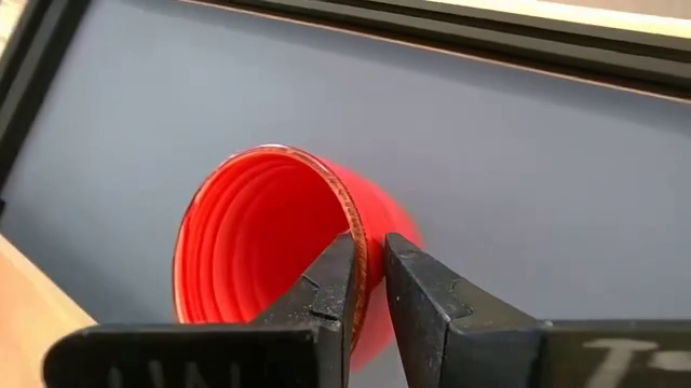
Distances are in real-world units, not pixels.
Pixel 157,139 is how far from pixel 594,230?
Around 364 mm.

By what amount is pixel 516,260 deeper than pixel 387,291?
The gap is 103 mm.

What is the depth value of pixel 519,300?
I'd estimate 198 mm.

